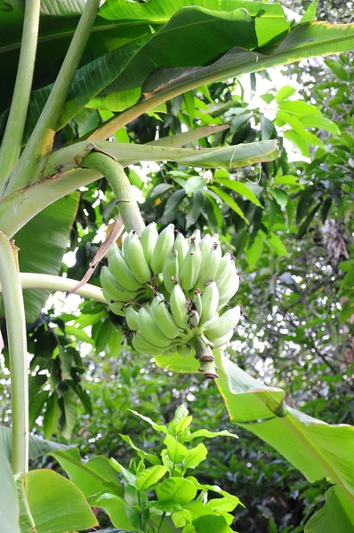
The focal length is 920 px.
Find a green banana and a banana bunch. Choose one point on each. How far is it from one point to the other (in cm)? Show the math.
Green banana: pixel (138, 259), depth ≈ 210.7 cm
Banana bunch: pixel (173, 293), depth ≈ 204.4 cm
Offset in the image plane ≈ 11.1 cm
Depth offset = 210.7 - 204.4 = 6.3 cm
Total distance = √(offset in the image plane² + depth offset²) = √(11.1² + 6.3²) = 12.8 cm
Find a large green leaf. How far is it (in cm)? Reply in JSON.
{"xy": [180, 50], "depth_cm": 272.1}
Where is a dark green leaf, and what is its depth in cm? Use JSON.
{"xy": [44, 247], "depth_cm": 322.2}
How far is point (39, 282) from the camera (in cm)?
261.5
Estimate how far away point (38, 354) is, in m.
4.347
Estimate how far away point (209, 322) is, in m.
2.069
